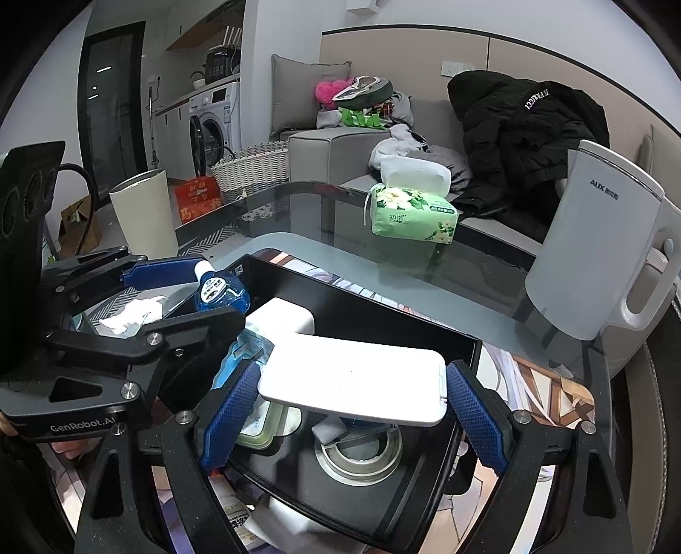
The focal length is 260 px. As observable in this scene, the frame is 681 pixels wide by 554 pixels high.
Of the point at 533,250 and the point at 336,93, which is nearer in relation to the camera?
the point at 533,250

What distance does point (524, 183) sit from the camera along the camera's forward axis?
1.950ft

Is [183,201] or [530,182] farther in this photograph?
[183,201]

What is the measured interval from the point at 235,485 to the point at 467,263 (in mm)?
367

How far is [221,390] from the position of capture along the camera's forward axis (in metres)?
0.09

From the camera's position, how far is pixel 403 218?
13.35 inches

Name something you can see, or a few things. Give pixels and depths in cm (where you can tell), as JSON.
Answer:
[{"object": "white case", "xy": [353, 379], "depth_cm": 11.1}, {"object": "black tray", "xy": [362, 306], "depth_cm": 16.1}, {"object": "sofa", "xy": [315, 145], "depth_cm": 72.3}, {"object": "glass table", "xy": [298, 222]}]

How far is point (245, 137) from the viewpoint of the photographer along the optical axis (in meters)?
1.19

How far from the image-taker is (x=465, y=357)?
5.62 inches

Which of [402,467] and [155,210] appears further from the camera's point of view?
[155,210]

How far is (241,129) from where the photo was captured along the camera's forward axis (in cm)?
115.7

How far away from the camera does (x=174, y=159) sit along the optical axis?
5.954ft

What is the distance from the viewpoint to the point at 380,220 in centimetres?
34.5

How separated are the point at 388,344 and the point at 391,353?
1.99 inches

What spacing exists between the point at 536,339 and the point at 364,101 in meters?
1.23

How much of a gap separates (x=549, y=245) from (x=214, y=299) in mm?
362

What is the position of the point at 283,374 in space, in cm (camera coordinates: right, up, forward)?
(-3.2, -3.6, 11.3)

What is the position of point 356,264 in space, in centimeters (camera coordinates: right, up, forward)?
(0.4, 3.7, 31.8)
